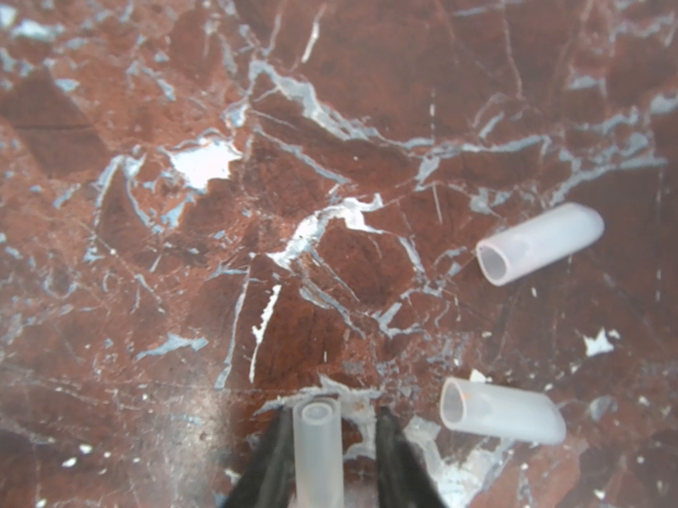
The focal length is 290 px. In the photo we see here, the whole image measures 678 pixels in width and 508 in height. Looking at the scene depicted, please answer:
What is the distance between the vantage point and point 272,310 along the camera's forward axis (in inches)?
3.78

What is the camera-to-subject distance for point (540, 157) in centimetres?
10.9

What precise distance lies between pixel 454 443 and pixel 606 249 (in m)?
0.09

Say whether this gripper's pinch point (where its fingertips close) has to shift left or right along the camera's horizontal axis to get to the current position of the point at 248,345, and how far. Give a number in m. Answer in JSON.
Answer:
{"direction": "left", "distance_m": 0.028}

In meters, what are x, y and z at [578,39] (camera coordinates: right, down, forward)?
(0.090, -0.075, 0.110)

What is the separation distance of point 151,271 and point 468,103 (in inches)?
4.81

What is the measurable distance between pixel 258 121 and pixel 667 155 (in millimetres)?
157

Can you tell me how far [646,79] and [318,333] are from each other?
15.5cm

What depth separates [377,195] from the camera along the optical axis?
0.330 feet

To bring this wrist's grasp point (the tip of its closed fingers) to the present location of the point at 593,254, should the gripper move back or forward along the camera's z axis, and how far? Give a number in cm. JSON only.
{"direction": "forward", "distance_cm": 1.7}

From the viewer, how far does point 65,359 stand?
8.8 centimetres

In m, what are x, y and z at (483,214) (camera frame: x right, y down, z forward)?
(0.053, -0.013, 0.106)

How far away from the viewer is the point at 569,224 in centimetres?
9.8

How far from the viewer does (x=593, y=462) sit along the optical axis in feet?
0.37

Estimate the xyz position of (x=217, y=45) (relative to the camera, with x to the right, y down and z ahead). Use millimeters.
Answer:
(-40, -64, 93)

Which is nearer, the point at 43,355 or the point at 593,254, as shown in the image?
the point at 43,355

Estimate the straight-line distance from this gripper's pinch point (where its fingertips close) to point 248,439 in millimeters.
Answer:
30

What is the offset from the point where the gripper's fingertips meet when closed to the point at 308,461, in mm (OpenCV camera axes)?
(-8, 14, 0)

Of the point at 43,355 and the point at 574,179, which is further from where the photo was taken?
the point at 574,179

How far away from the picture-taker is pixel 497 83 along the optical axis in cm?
10.6

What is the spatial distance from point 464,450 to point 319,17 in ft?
0.50

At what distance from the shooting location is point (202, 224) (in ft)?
0.30

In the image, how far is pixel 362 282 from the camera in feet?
0.33

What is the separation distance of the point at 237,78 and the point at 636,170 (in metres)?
0.15
